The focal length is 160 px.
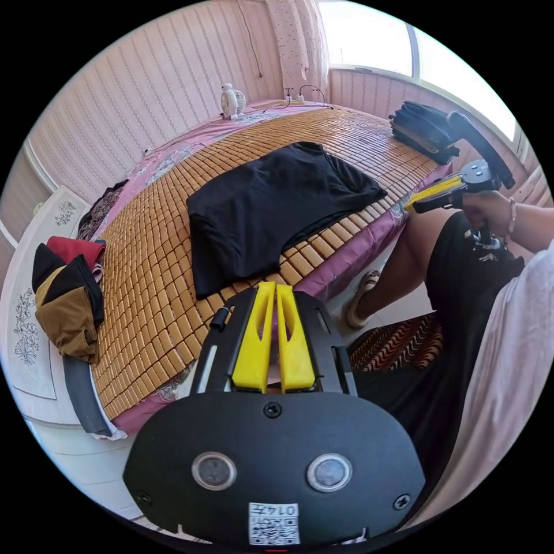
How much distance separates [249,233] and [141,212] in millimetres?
513

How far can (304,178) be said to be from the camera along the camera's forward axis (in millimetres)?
312

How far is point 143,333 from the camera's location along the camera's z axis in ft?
0.81

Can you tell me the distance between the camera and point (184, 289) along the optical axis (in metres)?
0.27

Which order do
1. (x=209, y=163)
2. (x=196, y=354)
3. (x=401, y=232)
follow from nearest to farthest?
1. (x=196, y=354)
2. (x=401, y=232)
3. (x=209, y=163)

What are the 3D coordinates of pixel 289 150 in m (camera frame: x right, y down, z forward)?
(0.027, -0.375, 0.367)

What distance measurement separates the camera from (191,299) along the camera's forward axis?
26.0 cm

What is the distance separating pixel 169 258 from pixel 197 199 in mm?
158

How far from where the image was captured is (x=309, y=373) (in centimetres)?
6.3

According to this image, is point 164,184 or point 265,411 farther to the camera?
point 164,184

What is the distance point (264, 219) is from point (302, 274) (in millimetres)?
128

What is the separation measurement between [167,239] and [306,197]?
33.6 centimetres

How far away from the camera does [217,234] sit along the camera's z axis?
0.28 meters

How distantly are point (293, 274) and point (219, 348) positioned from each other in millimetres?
191

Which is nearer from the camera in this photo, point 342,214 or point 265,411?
point 265,411

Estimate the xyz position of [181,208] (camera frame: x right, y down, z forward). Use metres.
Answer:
(-0.277, -0.211, 0.378)

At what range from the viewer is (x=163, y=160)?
2.009 ft

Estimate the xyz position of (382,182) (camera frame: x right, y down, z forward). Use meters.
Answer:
(0.251, -0.245, 0.303)

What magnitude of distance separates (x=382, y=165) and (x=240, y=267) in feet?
1.60

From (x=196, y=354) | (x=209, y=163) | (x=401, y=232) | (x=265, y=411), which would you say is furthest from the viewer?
(x=209, y=163)

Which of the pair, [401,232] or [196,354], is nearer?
[196,354]

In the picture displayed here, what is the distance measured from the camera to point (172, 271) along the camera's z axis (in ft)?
0.96

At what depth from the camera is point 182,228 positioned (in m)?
0.34
